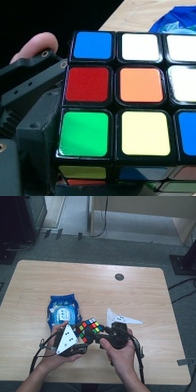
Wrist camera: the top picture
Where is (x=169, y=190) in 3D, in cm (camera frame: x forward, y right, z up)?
(10.2, 3.2, -4.1)

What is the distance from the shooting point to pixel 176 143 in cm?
7.3

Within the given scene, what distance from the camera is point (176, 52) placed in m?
0.10

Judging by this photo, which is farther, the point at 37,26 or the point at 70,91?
the point at 37,26

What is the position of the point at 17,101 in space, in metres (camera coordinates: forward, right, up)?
(0.138, -0.046, -0.002)

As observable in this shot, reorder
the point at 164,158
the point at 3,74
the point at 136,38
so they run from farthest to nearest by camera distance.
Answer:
the point at 3,74
the point at 136,38
the point at 164,158

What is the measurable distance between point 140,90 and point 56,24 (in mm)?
1004

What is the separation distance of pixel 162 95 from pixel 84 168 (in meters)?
0.04

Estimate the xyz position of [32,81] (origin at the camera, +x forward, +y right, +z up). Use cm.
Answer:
(14.1, -3.8, 1.0)

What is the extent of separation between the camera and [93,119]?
7.7 centimetres

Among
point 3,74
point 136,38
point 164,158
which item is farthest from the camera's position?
point 3,74

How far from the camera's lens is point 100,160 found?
0.231ft

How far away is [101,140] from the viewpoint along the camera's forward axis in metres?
0.07

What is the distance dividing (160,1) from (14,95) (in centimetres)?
38.1

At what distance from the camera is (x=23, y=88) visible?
0.14 metres

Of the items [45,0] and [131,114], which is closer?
[131,114]

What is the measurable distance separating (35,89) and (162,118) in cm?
8.3

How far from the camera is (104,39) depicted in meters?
0.10

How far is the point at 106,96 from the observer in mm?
80

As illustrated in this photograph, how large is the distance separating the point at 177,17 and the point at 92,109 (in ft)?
0.95

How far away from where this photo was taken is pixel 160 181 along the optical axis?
0.10 m

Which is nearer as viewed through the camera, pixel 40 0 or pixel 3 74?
pixel 3 74

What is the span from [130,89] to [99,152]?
0.03 meters
